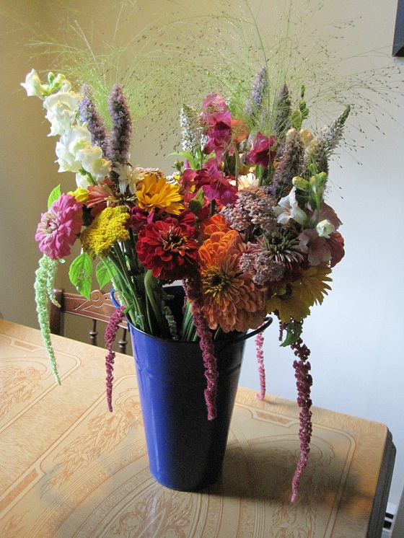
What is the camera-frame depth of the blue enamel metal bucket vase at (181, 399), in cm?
71.5
